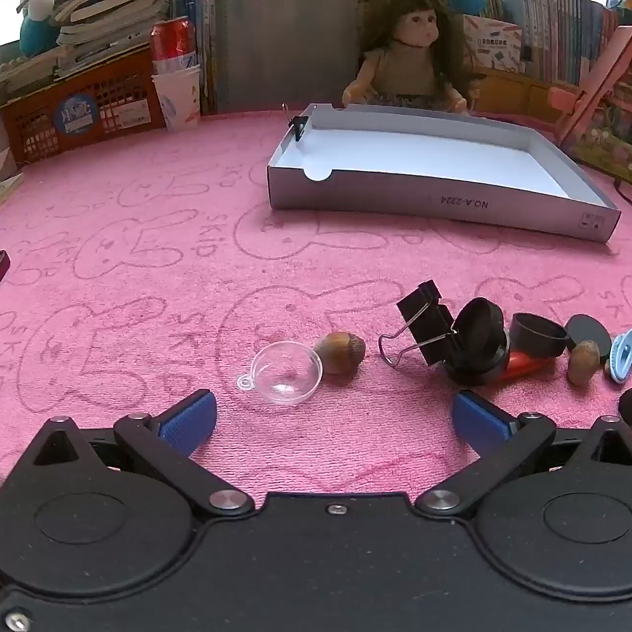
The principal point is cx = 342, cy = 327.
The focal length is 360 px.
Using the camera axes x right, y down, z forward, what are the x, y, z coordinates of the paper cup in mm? (-232, -317, 422)
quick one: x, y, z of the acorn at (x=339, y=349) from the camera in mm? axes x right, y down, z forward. (1, 19, 159)
